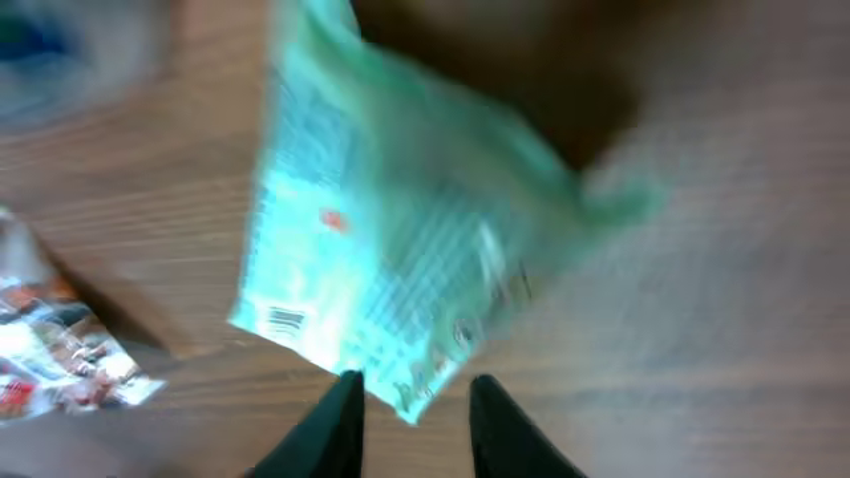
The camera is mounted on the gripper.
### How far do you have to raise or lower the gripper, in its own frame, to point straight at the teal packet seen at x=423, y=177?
It's 4.4 cm up in the gripper's frame.

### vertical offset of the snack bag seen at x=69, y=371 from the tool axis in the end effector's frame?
It's 6.7 cm down in the gripper's frame.

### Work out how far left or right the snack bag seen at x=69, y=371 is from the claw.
About 16.3 cm to the left.

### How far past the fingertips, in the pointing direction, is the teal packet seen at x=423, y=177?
I'd say 1.8 cm.

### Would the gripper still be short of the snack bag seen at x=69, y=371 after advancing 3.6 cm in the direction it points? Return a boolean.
True

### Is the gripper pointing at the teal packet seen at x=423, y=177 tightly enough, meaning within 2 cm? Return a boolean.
False

